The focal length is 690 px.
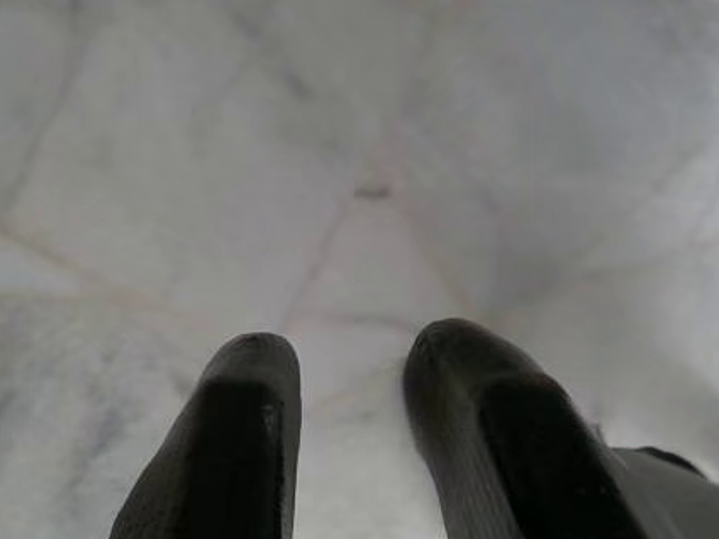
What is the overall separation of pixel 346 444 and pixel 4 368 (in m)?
0.375

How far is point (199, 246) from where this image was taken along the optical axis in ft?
2.304

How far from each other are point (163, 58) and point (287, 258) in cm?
25.0

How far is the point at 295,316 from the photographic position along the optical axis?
692 mm

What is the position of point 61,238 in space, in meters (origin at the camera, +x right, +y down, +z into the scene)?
(-0.317, -0.033, 0.714)

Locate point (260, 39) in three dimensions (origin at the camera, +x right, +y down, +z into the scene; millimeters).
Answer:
(-102, -234, 712)

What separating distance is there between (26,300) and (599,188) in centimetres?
59.6

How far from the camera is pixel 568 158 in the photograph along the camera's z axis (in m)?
0.689

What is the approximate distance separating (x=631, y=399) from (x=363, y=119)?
37.5 cm

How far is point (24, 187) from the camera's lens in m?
0.727

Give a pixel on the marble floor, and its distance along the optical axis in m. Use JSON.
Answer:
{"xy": [317, 104], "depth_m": 0.705}

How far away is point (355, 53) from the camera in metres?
0.707

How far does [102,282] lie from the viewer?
27.80 inches

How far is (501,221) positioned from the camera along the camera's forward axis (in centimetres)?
68.7

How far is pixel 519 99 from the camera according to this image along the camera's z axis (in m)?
0.696
